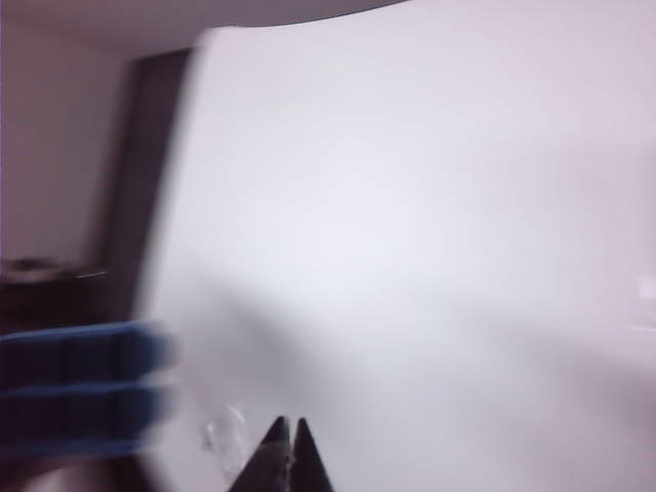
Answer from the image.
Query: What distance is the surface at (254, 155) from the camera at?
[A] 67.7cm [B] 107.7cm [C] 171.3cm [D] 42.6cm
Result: D
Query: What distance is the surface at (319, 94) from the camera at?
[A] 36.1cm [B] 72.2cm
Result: A
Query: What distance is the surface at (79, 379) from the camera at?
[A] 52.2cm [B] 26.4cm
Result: B
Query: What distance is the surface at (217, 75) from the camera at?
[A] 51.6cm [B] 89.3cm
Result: A
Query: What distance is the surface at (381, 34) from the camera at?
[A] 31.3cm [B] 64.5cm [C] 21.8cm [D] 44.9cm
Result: A
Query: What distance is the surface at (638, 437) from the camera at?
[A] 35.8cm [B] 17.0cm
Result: B
